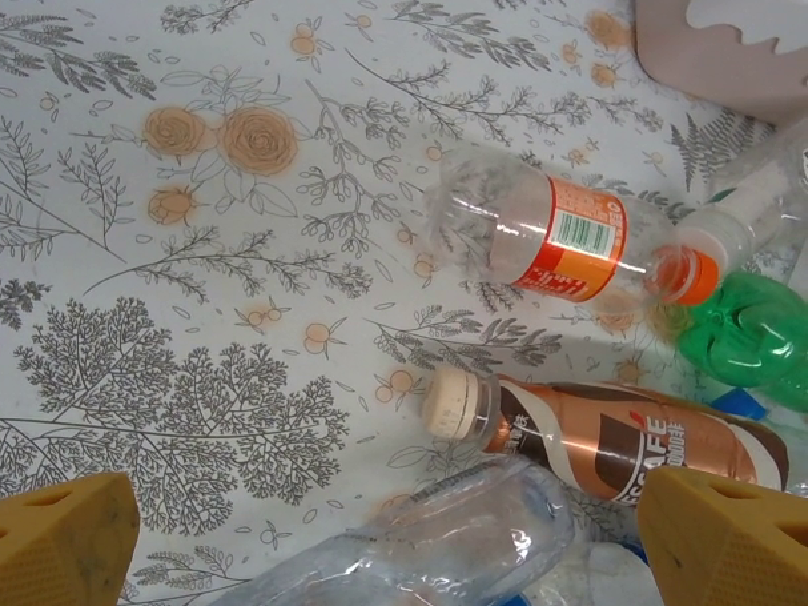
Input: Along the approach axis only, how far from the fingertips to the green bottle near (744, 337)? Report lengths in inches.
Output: roughly 6.7 in
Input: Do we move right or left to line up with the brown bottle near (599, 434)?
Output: right
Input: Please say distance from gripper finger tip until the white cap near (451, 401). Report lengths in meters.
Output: roughly 0.144 m
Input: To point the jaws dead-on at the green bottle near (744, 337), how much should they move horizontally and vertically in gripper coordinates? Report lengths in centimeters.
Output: 19.0 cm to the right, 6.3 cm down
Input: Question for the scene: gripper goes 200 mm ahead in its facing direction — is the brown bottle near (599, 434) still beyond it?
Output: no
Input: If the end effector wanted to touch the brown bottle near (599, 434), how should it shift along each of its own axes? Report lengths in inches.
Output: 3.8 in to the right, 3.2 in down, 4.5 in forward
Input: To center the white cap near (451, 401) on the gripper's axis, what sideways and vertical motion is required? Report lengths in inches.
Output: 1.2 in to the right, 2.7 in down
